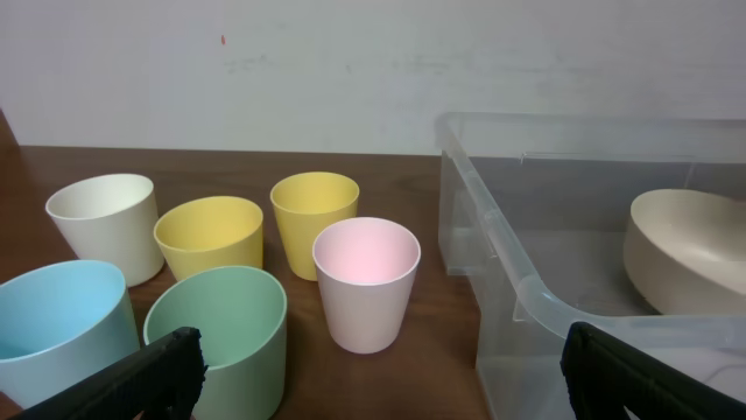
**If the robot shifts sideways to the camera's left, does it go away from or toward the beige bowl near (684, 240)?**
Away from.

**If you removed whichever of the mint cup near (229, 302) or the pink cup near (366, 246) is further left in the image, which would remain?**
The pink cup.

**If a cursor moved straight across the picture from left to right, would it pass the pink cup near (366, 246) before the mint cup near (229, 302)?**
No.

